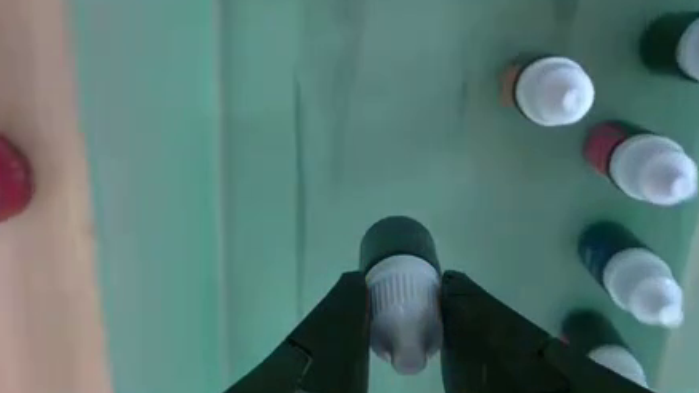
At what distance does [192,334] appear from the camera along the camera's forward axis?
20.8 centimetres

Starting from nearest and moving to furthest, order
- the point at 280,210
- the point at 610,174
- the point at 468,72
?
the point at 610,174
the point at 468,72
the point at 280,210

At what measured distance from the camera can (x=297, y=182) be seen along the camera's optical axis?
0.609 ft

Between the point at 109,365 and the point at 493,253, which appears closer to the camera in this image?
the point at 493,253

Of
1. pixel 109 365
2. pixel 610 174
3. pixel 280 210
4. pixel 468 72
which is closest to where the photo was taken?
pixel 610 174

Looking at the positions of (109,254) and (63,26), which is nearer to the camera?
(63,26)

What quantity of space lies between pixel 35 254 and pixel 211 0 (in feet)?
0.403

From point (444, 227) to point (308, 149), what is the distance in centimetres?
5.5

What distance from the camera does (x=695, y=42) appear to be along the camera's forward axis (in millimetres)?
129

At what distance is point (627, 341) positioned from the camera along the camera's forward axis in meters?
0.187

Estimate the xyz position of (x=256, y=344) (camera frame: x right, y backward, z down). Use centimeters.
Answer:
(-3.7, -20.6, 5.9)

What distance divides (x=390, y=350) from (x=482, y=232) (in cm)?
9.8

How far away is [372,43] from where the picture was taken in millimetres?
170

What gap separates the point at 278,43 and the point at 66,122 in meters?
0.084

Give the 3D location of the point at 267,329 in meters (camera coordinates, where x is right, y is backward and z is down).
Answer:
(-0.032, -0.204, 0.053)

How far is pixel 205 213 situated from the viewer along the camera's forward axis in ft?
0.633

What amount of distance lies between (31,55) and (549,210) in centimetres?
18.9

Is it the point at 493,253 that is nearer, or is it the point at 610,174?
the point at 610,174

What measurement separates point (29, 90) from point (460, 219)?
16.0 cm

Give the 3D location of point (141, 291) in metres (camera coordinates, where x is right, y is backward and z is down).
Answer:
(-0.082, -0.205, 0.038)

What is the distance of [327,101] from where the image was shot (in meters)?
0.176

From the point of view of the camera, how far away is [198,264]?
0.199 m

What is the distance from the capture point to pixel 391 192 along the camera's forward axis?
0.599 ft
